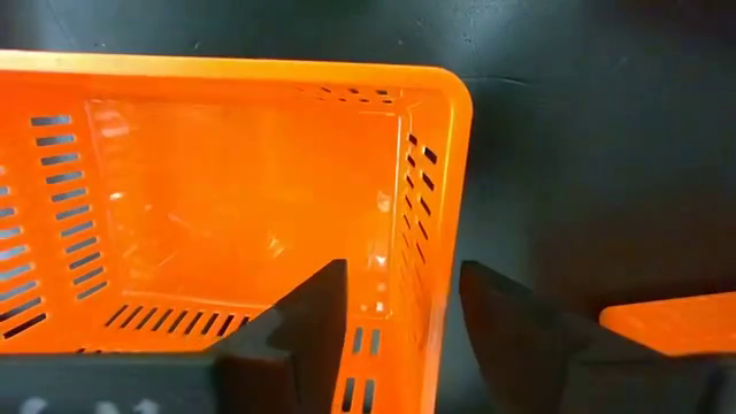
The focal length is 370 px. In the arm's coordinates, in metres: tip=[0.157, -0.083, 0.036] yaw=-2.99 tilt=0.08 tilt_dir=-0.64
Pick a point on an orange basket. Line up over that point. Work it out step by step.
Orange basket: pixel (231, 207)
Spot straight below the gripper: (405, 275)
Offset right in the picture ~ -0.072 m
Offset up in the picture ~ 0.007 m
Picture right, in the arm's axes = (cos(yaw), sin(yaw)) = (cos(-2.99), sin(-2.99)) = (-0.989, -0.151)
Picture up, in the arm's axes = (-sin(yaw), cos(yaw)) = (0.151, -0.989)
Move = offset right * picture right + offset up * picture up = -0.072 * (-0.989, -0.151) + 0.007 * (0.151, -0.989) = (0.072, 0.004) m
Goal = tip + move = (0.157, -0.083) + (0.072, 0.004) = (0.229, -0.079) m
Length of the move = sqrt(0.072**2 + 0.004**2) = 0.072 m
Lined up before moving (within 0.02 m)? 0.072 >= 0.02, so no
